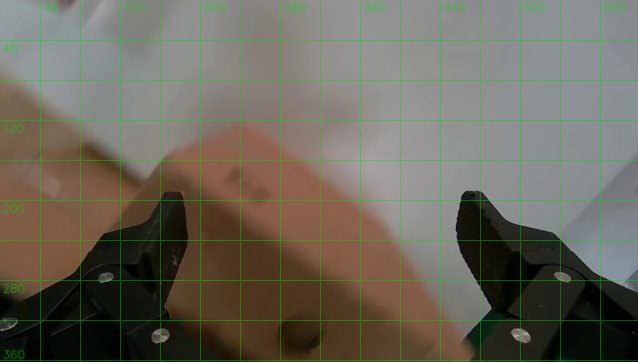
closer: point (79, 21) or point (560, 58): point (79, 21)
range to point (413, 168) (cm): 40.7
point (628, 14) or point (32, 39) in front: point (32, 39)
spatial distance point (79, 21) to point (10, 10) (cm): 5.3
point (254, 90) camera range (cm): 36.8
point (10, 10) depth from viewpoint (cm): 32.2
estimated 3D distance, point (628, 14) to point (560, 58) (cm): 6.9
